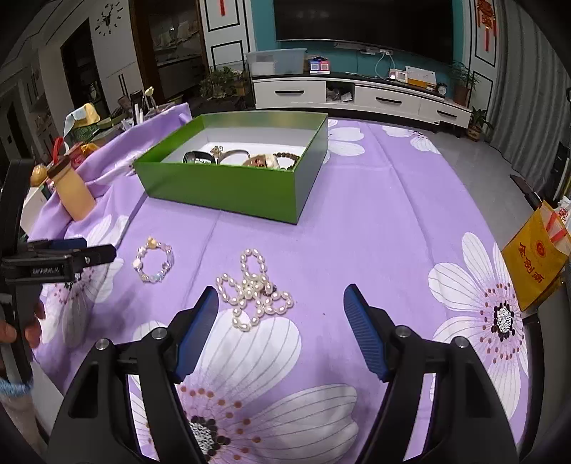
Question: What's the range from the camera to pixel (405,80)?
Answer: 54.3 inches

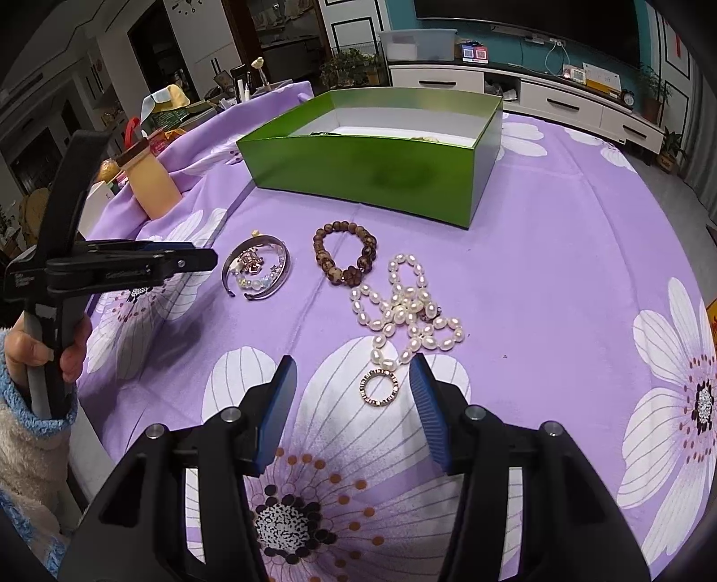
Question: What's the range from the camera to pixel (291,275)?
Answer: 8.6 inches

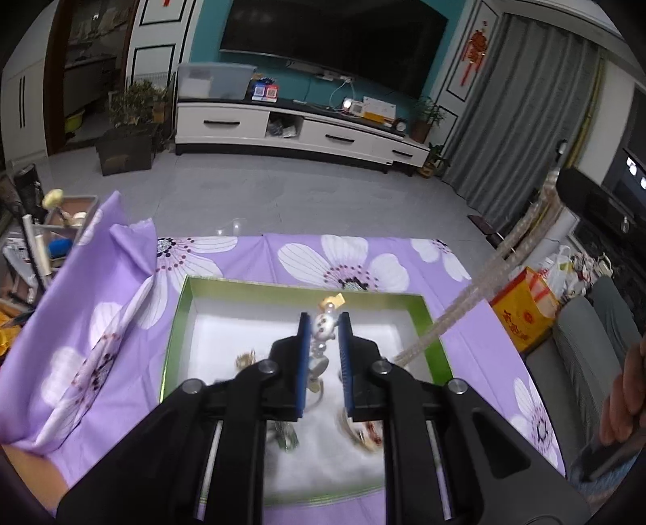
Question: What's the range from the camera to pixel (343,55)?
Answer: 53.9 inches

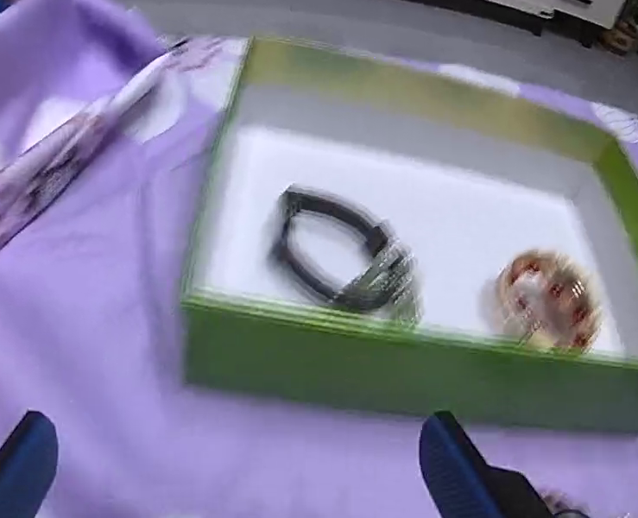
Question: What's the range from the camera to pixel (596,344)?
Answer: 12.0 inches

